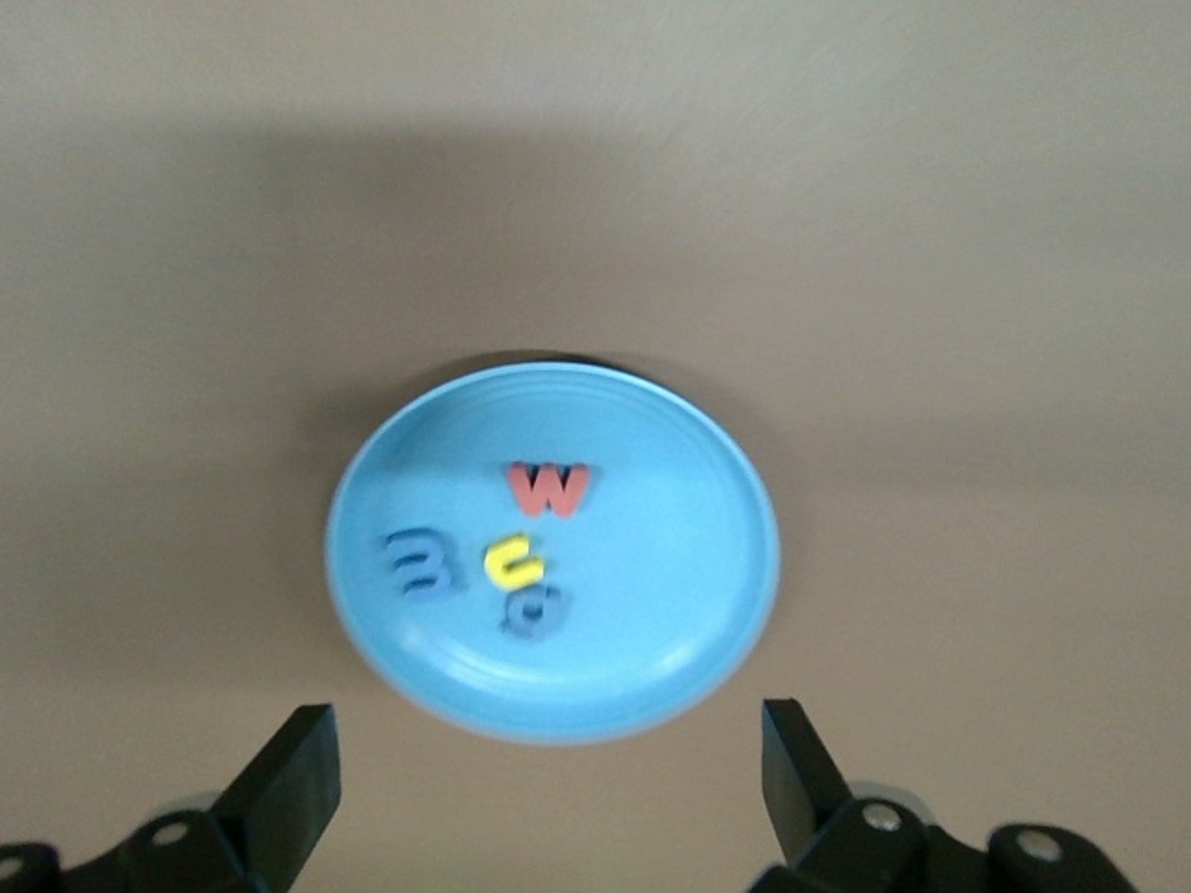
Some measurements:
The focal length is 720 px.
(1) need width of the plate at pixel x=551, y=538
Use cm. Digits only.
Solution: 19.9
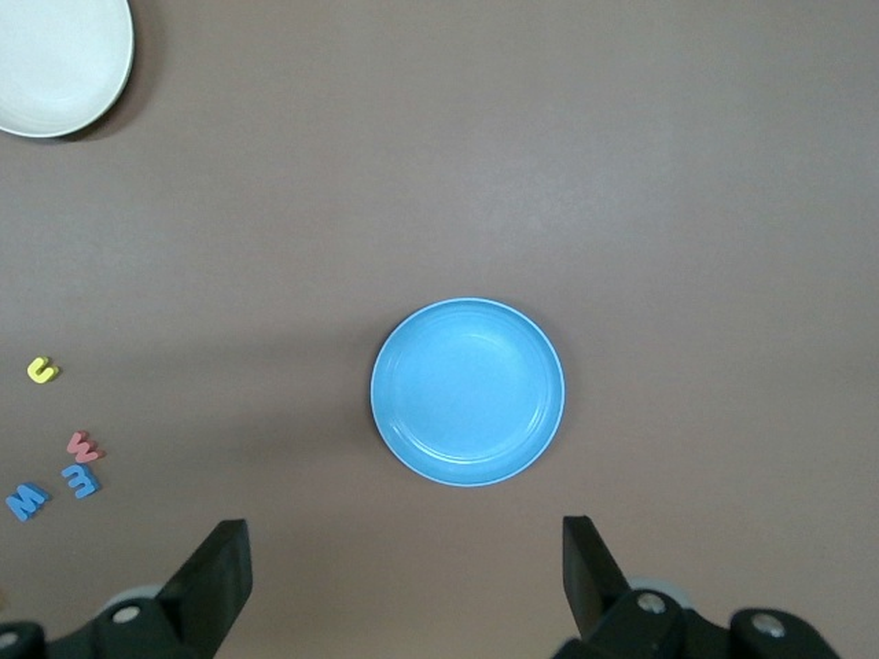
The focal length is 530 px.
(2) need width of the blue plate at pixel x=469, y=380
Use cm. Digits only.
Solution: 19.7
